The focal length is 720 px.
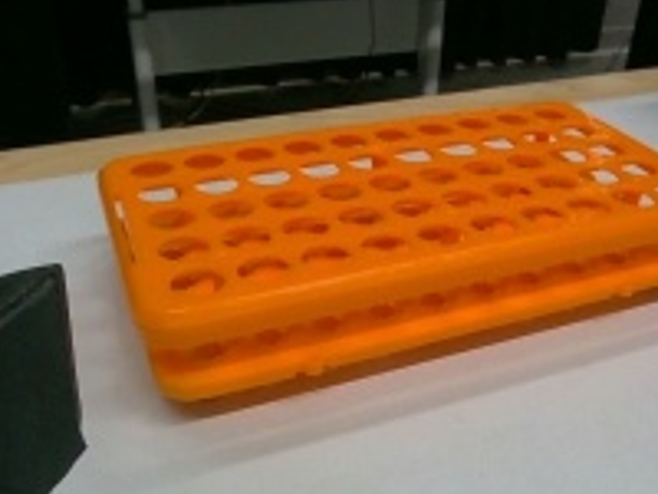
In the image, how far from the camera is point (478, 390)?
26.2 centimetres

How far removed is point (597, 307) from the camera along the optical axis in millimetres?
307

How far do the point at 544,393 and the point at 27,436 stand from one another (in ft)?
0.712

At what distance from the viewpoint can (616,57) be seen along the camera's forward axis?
2697 millimetres

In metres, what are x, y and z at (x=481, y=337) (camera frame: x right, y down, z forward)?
(0.063, 0.037, 0.289)

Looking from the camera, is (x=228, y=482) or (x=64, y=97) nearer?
(x=228, y=482)

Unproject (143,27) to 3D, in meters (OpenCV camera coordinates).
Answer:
(-0.417, -0.493, 1.641)

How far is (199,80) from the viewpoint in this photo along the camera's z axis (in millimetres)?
2214

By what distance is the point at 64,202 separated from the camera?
1.258 ft

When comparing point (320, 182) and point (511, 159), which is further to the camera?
point (511, 159)

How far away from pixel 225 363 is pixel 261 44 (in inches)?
64.94

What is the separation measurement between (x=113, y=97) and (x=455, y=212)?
2073 millimetres

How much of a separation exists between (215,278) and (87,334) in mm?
79

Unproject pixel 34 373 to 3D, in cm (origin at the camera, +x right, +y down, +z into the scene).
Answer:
(-3.3, 1.4, 8.1)

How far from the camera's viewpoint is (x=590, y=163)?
12.64 inches

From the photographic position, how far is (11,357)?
77 mm

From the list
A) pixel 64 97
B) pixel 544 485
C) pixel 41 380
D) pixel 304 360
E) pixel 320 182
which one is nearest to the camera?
pixel 41 380

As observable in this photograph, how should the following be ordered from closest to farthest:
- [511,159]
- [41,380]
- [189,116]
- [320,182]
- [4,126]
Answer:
[41,380] → [320,182] → [511,159] → [4,126] → [189,116]

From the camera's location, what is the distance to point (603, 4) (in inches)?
102.73

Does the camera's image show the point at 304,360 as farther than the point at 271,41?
No

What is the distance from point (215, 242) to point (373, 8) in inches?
67.22

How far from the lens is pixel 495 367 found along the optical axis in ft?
0.896

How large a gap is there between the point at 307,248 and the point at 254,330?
1.50 inches
